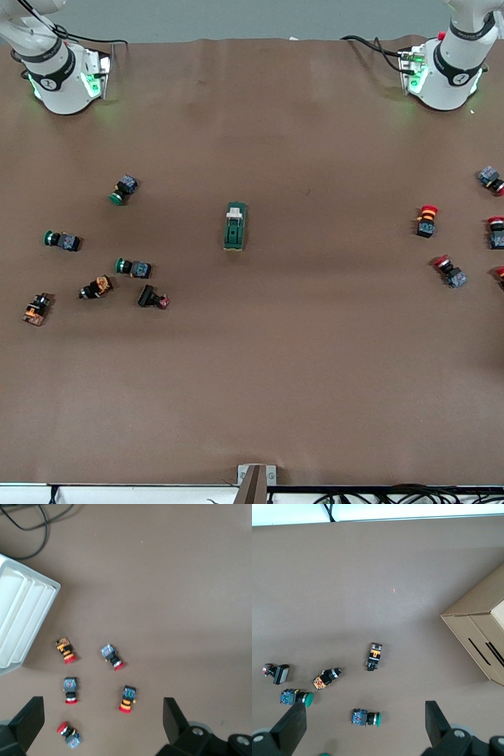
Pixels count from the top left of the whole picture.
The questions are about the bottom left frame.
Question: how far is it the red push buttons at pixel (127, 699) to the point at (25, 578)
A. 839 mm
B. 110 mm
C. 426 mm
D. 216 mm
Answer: C. 426 mm

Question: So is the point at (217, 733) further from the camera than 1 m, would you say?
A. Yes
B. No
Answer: B. No

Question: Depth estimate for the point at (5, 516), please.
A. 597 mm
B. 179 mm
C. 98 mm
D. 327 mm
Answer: A. 597 mm

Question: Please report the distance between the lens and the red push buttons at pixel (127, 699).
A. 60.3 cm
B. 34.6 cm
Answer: A. 60.3 cm

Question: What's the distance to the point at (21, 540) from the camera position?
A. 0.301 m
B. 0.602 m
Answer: B. 0.602 m

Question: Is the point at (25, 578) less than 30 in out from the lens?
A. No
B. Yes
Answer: B. Yes

